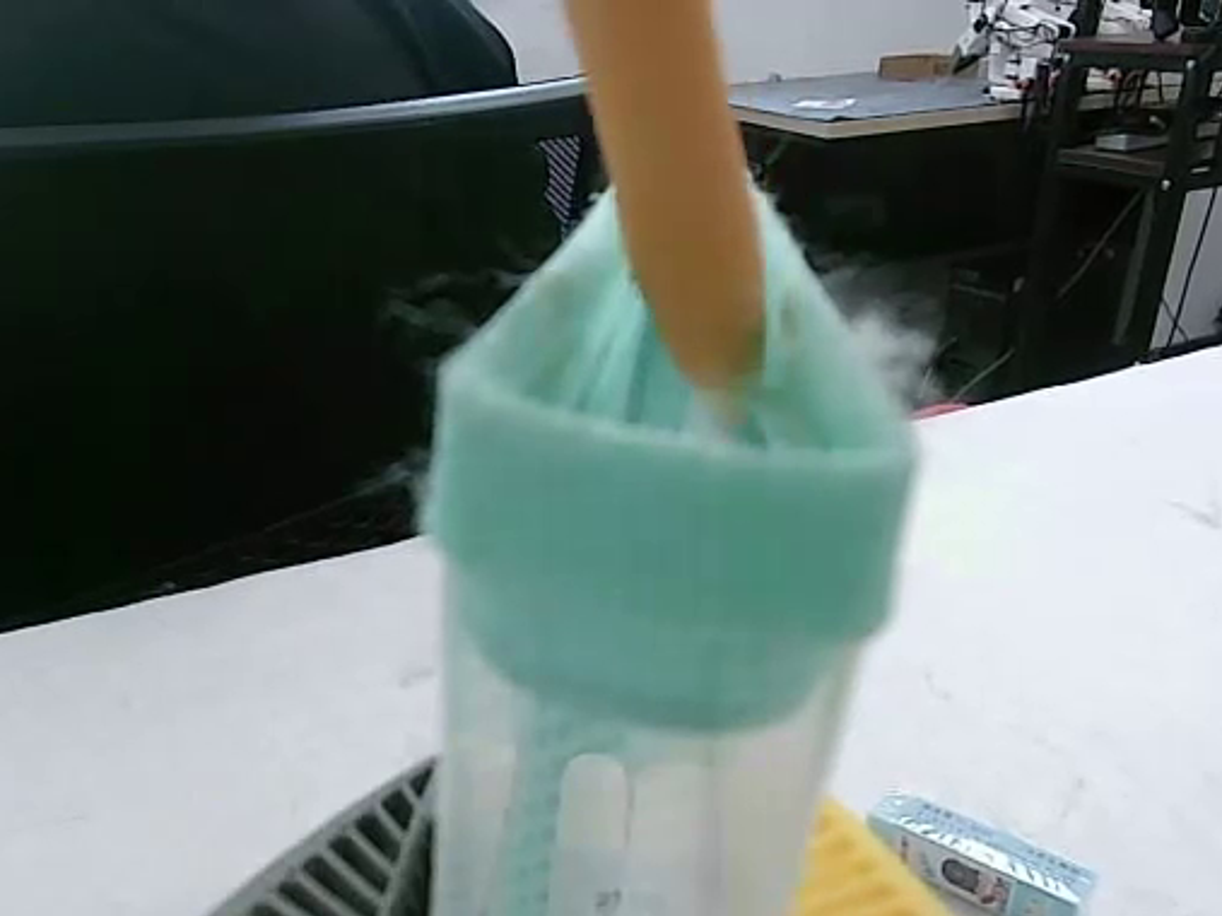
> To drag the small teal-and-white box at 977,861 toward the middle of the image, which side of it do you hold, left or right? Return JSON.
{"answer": "left"}
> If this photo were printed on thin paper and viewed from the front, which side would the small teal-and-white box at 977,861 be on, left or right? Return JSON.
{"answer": "right"}
